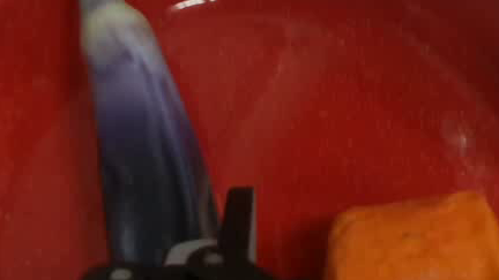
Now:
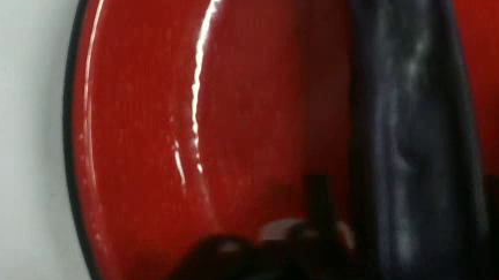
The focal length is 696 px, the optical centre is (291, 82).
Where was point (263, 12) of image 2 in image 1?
[51, 181]
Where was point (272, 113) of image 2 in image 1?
out of view
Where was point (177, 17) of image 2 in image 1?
out of view
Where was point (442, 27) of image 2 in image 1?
[181, 204]
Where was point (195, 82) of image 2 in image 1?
out of view
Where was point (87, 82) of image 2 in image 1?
out of view
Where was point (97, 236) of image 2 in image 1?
out of view
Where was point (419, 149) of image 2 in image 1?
out of view
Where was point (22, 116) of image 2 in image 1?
out of view
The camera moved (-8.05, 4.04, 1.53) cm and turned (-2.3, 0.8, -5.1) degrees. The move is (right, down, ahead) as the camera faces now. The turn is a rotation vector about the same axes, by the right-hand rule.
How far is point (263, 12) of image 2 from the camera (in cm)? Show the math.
Same point in image 1: (51, 181)
Lens distortion: small
Without the rotation = (51, 181) rotated by (2.3, -0.8, 5.1) degrees = (35, 131)
Shift in x = 35 - 263 = -228 px
Pixels from centre = 35 - 291 = -256 px
Depth = (focal length · move right - pixels from centre · move ahead) / shift = (696 · (-8.05) - (-256) · 1.53) / (-228) = (-5602.8 - (-391.68)) / (-228) = -5211.12 / (-228) = 22.9 cm
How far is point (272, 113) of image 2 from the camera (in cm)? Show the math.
Same point in image 1: out of view, so can't triangulate
Estimated depth ≈ 22.4 cm
